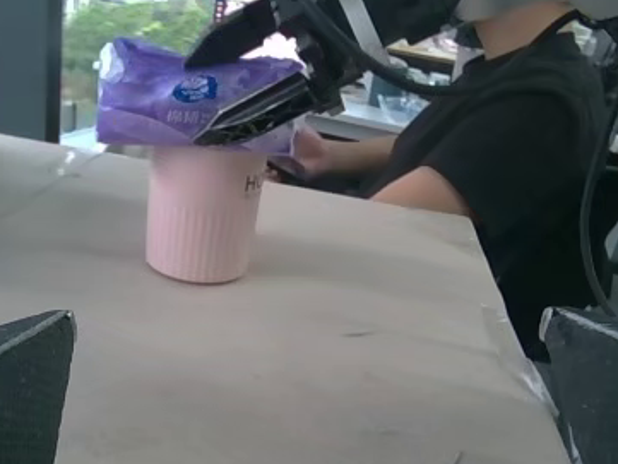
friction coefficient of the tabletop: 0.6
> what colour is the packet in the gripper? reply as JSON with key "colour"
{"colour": "purple"}
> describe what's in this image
A black robot gripper holds a purple packet over a pink ribbed cup on a pale table, with a person in a black top sitting behind it.
> Can you tell how far the point at (x=204, y=211) is from the camera? Reply in plain English.
Around 16.1 inches.
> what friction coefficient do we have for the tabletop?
The tabletop's friction coefficient is 0.6.
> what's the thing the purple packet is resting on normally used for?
holding drinks or small items
> what depth is the point at (x=261, y=177) at
Reply in plain English.
About 16.5 inches.
